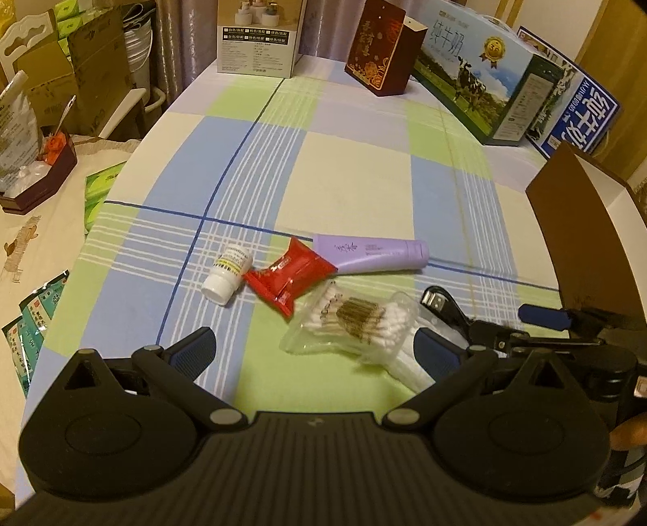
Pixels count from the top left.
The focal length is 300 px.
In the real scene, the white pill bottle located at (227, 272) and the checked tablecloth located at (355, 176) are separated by 195 mm, point to point.
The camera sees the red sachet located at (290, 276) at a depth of 241 mm.
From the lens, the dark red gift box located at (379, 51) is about 407 mm away.
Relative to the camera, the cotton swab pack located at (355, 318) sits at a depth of 211 mm.
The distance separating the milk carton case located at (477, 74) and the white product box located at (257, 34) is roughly 373 mm.
